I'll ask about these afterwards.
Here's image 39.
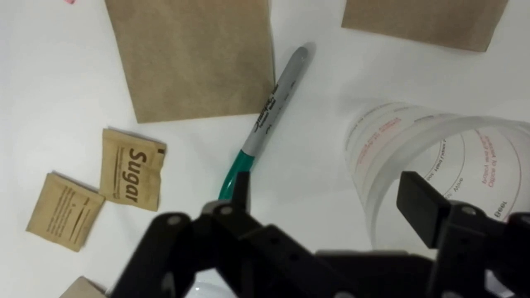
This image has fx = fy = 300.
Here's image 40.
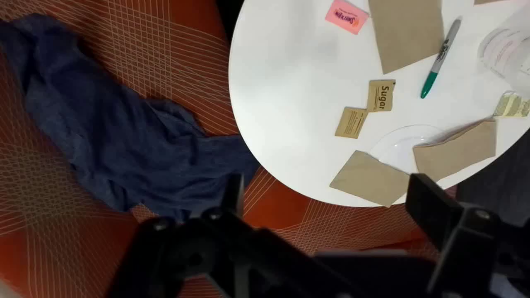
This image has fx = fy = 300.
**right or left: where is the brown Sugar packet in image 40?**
right

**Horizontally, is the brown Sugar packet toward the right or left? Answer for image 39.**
left

